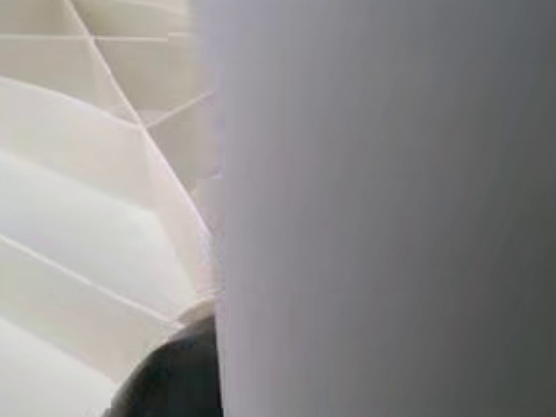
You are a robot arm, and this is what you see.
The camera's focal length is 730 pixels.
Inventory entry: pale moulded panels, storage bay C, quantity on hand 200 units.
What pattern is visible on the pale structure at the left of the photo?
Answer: It has a grid-like pattern of thin, intersecting lines.
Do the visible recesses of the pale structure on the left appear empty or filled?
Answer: They appear empty.
Can you tell how far the spot at [487, 8] is from the camera?
Answer: 1.7 in.
Check which of the spot at [547, 29] and the spot at [167, 387] is farther from the camera.
Answer: The spot at [167, 387].
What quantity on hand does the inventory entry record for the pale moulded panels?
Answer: 200 units
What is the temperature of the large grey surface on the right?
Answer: The temperature of the grey surface cannot be determined from the photo.
